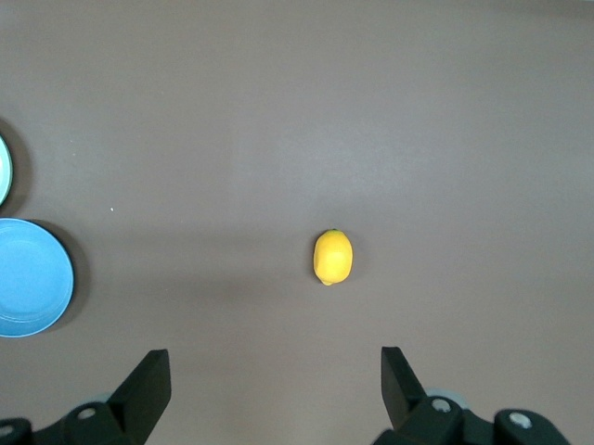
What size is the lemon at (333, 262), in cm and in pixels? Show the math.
Real span: about 8.6 cm
Opposite edges: (333, 229), (333, 283)
Span in the image = 283 - 229 = 54 px
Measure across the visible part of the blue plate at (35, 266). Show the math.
Real span: about 17.8 cm
Opposite edges: (36, 225), (36, 332)
Span in the image = 332 - 225 = 107 px
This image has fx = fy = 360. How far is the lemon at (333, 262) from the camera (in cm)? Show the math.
Depth = focal length * real span / span in the image = 360 * 8.6 / 54 = 57.3 cm
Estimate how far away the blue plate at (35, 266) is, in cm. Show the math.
Depth = focal length * real span / span in the image = 360 * 17.8 / 107 = 59.9 cm
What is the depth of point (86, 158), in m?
0.592
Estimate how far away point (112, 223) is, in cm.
60.2
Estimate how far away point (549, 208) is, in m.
0.624
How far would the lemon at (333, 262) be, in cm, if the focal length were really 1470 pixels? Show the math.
Depth = focal length * real span / span in the image = 1470 * 8.6 / 54 = 234.1 cm
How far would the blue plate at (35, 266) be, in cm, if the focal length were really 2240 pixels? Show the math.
Depth = focal length * real span / span in the image = 2240 * 17.8 / 107 = 372.6 cm
